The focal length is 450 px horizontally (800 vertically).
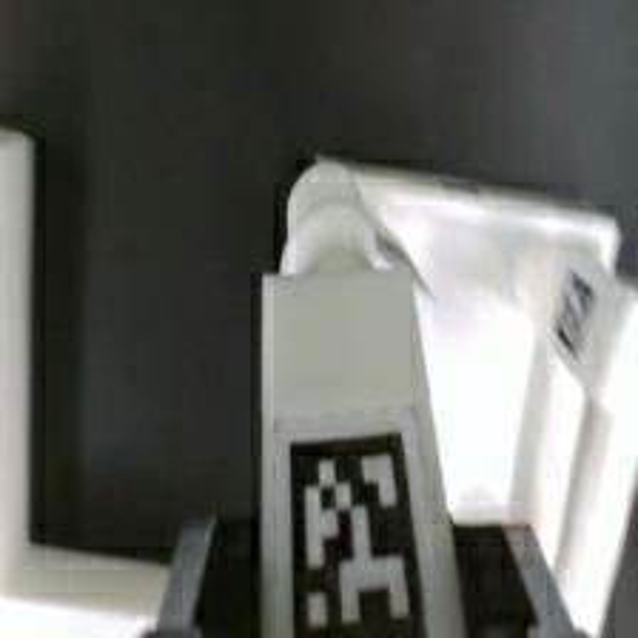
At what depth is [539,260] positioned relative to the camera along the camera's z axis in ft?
0.876

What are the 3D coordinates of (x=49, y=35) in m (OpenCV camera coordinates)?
(-0.146, -0.083, 0.240)

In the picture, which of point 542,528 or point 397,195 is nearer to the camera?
point 397,195

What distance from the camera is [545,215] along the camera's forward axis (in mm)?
264

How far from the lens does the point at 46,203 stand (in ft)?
0.836

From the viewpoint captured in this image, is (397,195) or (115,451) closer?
(397,195)

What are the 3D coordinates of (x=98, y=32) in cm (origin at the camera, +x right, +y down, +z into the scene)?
(-12.0, -8.4, 24.1)

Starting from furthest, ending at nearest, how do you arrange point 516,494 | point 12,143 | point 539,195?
point 516,494, point 539,195, point 12,143

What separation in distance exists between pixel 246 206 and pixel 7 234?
0.416 ft

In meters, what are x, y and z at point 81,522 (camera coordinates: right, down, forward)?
(-0.157, 0.076, 0.293)

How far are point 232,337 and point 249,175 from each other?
0.057m

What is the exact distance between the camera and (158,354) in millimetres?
274

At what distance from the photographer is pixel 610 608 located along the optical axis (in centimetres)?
33.3

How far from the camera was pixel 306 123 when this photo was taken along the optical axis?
25.5cm

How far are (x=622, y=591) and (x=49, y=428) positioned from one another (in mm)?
399

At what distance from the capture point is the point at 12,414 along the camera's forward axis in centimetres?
26.3

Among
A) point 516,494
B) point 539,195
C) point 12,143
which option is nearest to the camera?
point 12,143

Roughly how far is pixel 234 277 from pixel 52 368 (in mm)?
114

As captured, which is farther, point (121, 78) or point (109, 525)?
point (109, 525)

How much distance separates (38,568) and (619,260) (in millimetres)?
372

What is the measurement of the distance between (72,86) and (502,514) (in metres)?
0.302

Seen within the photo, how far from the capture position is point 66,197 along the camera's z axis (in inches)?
10.03

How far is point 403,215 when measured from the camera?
0.259m
